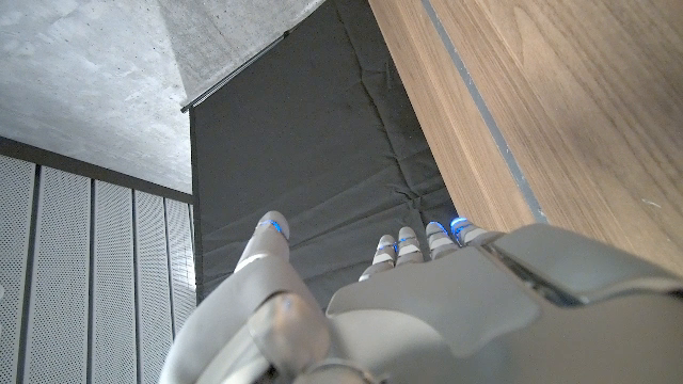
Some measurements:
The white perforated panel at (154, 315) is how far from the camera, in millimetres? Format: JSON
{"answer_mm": 1369}
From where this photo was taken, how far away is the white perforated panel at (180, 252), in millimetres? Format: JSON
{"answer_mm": 1642}
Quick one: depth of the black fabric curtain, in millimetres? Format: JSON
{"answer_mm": 765}
